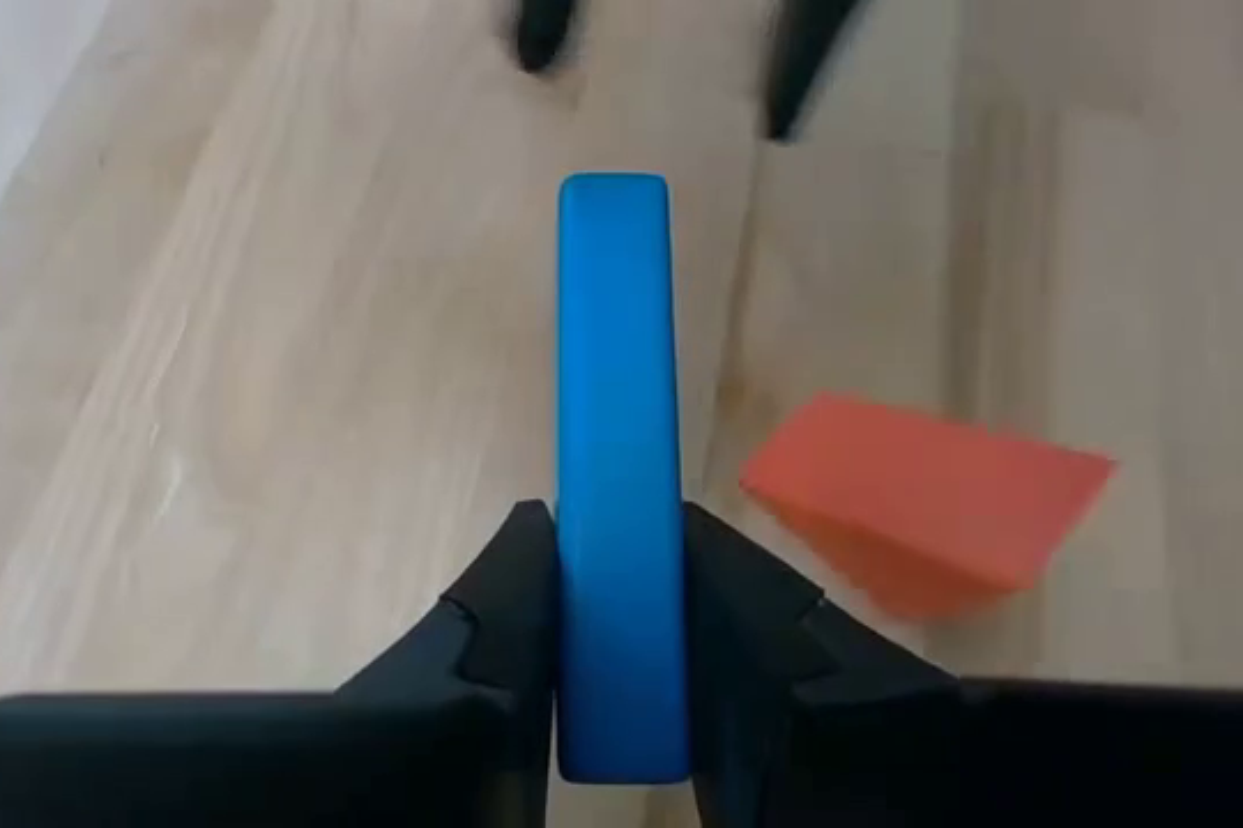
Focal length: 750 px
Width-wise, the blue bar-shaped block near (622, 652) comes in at 0.014 m.
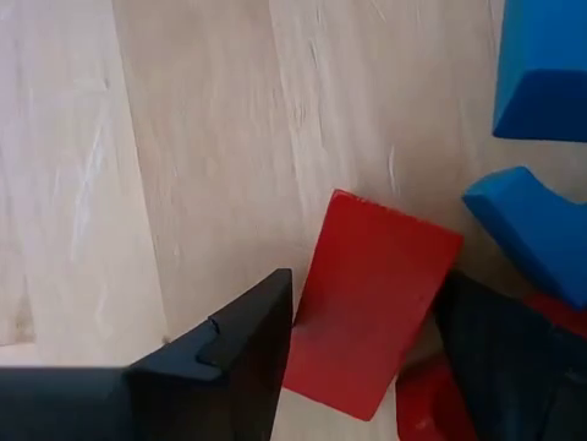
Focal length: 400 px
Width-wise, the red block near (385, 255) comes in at 0.029 m.
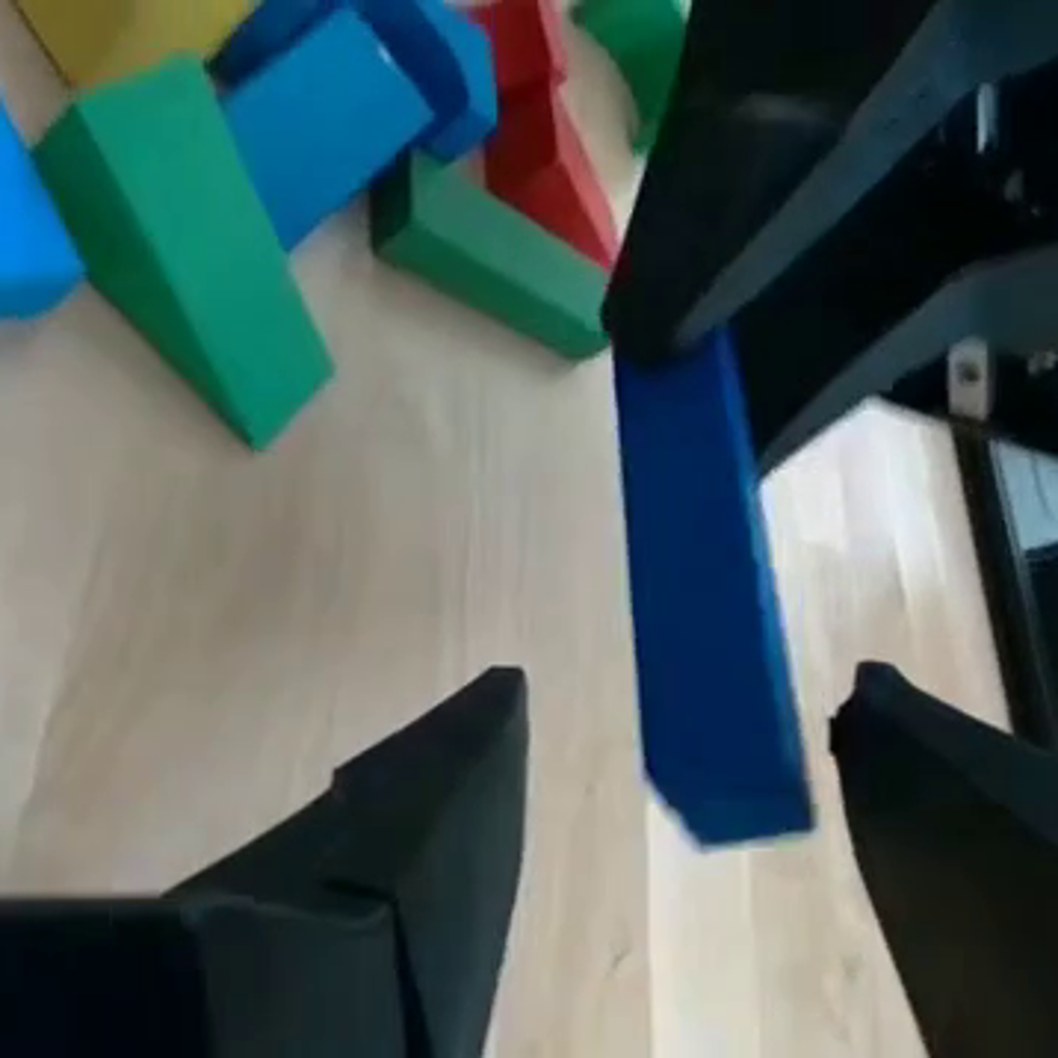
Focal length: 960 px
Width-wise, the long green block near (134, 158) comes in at 0.032 m.
